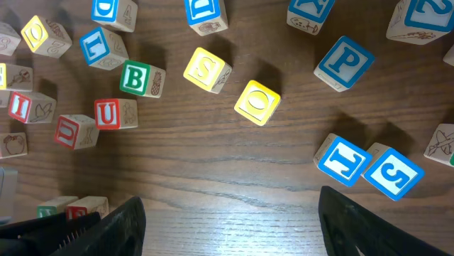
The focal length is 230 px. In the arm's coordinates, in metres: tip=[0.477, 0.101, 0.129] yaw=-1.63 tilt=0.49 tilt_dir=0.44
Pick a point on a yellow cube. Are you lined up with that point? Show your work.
Yellow cube: pixel (259, 100)
Where the gripper would land: (259, 162)
Gap right in the image ≈ 0.003 m
Gap up in the image ≈ 0.056 m
Image right, in the arm's axes = (cos(yaw), sin(yaw)) = (cos(-1.63), sin(-1.63)) = (-0.059, -0.998)
Image up, in the arm's axes = (-sin(yaw), cos(yaw)) = (0.998, -0.059)
Move = gap right * image right + gap up * image up = 0.003 * (-0.059, -0.998) + 0.056 * (0.998, -0.059) = (0.056, -0.006) m
Goal = tip + move = (0.477, 0.101) + (0.056, -0.006) = (0.533, 0.095) m
Distance to move = sqrt(0.056^2 + (-0.006)^2) = 0.056 m
Lined up (within 0.02 m)? 0.056 >= 0.02, so no
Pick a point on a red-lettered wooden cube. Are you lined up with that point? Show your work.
Red-lettered wooden cube: pixel (76, 132)
Where the gripper would land: (259, 162)
Gap right in the image ≈ -0.190 m
Gap up in the image ≈ 0.028 m
Image right, in the arm's axes = (cos(yaw), sin(yaw)) = (cos(-1.63), sin(-1.63)) = (-0.059, -0.998)
Image up, in the arm's axes = (-sin(yaw), cos(yaw)) = (0.998, -0.059)
Move = gap right * image right + gap up * image up = -0.190 * (-0.059, -0.998) + 0.028 * (0.998, -0.059) = (0.039, 0.188) m
Goal = tip + move = (0.477, 0.101) + (0.039, 0.188) = (0.516, 0.289) m
Distance to move = sqrt(0.039^2 + 0.188^2) = 0.192 m
Lined up (within 0.02 m)? 0.192 >= 0.02, so no
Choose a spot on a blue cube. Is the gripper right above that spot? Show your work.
Blue cube: pixel (347, 60)
Where the gripper would land: (259, 162)
Gap right in the image ≈ 0.070 m
Gap up in the image ≈ 0.084 m
Image right, in the arm's axes = (cos(yaw), sin(yaw)) = (cos(-1.63), sin(-1.63)) = (-0.059, -0.998)
Image up, in the arm's axes = (-sin(yaw), cos(yaw)) = (0.998, -0.059)
Move = gap right * image right + gap up * image up = 0.070 * (-0.059, -0.998) + 0.084 * (0.998, -0.059) = (0.080, -0.075) m
Goal = tip + move = (0.477, 0.101) + (0.080, -0.075) = (0.557, 0.026) m
Distance to move = sqrt(0.080^2 + (-0.075)^2) = 0.110 m
Lined up (within 0.02 m)? 0.110 >= 0.02, so no
